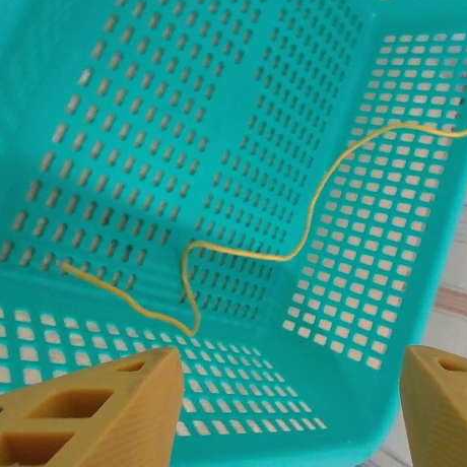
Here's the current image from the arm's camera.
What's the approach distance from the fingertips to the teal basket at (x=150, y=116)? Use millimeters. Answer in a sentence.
Projected onto the approach axis, the distance from the fingertips to the teal basket at (x=150, y=116) comes to 155 mm.
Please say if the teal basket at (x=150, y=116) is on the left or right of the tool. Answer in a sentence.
In this image, the teal basket at (x=150, y=116) sits on the gripper's left.
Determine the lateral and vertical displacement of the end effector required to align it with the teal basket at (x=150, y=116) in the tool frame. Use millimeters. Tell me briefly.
You'd move 80 mm left and 25 mm up.
